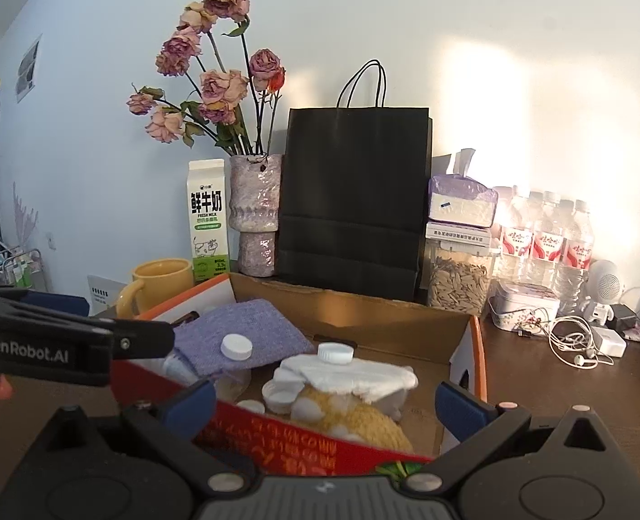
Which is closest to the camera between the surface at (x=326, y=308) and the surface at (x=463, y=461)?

The surface at (x=463, y=461).

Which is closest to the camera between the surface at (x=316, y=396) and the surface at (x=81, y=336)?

The surface at (x=81, y=336).

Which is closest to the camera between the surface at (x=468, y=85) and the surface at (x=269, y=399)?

The surface at (x=269, y=399).

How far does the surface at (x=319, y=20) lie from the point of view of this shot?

23 inches.

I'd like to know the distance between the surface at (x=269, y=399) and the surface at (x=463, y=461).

10 inches.

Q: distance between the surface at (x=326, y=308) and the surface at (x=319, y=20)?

23 inches.

